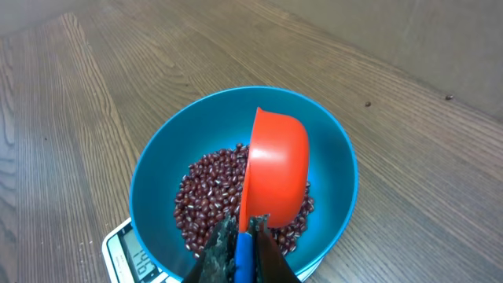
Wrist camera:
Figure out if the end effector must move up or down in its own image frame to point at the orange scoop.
up
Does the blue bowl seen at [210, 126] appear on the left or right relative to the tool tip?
left
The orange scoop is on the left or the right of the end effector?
right
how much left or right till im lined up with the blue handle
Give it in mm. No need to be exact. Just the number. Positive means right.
-1
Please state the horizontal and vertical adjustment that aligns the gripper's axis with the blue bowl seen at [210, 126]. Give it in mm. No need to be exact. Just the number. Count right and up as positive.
-40, -22
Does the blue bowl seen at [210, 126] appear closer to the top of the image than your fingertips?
yes
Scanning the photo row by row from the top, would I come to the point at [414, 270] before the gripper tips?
no
